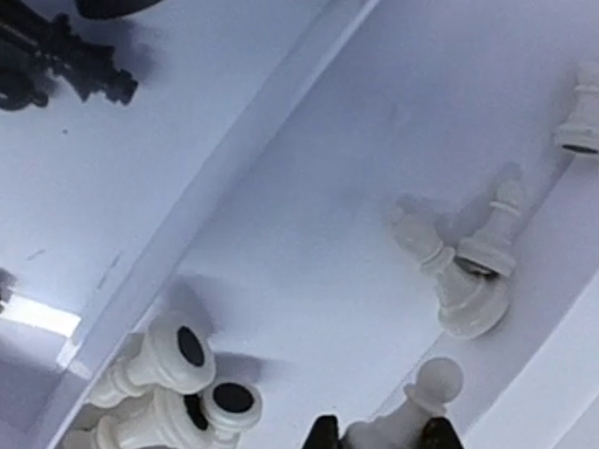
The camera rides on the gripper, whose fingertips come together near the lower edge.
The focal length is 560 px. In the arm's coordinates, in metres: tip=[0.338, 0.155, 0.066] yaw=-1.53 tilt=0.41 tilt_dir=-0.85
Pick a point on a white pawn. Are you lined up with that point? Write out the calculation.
White pawn: at (382, 446)
Spot straight below the gripper: (382, 444)
Offset right in the image ≈ -0.003 m
Offset up in the image ≈ 0.008 m
Image right, in the arm's axes = (cos(yaw), sin(yaw)) = (cos(-1.53), sin(-1.53)) = (0.041, -0.999)
Image up, in the arm's axes = (-sin(yaw), cos(yaw)) = (0.999, 0.041)
Move = offset right × image right + offset up × image up = -0.003 × (0.041, -0.999) + 0.008 × (0.999, 0.041) = (0.008, 0.003) m
New position = tip + move = (0.338, 0.155) + (0.008, 0.003) = (0.346, 0.158) m
Length of the move = √(0.008² + 0.003²) = 0.009 m
Lined up (within 0.02 m)? 0.009 < 0.02, so yes
